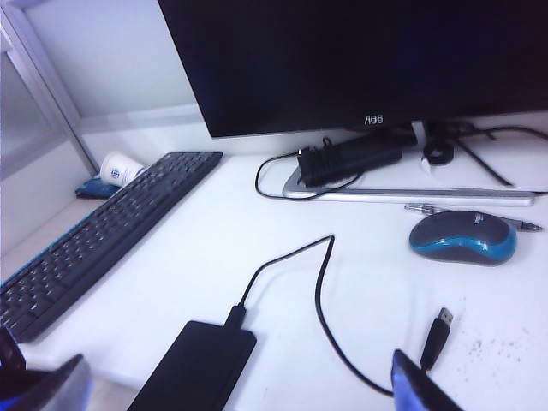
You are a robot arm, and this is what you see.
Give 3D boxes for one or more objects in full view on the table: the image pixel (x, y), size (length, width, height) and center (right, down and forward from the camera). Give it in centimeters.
blue black computer mouse: [475, 237], [9.2, 4.4, 3.5], [18.3, 3.3, 38.3] cm

